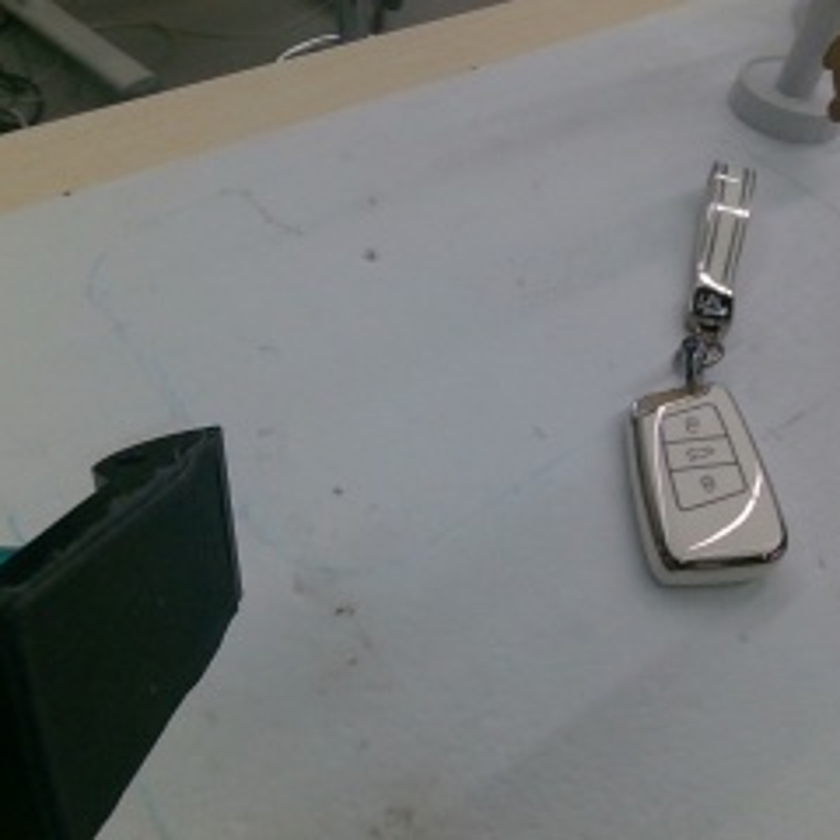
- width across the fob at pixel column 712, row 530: 4.0cm
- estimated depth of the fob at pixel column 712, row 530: 21.8cm
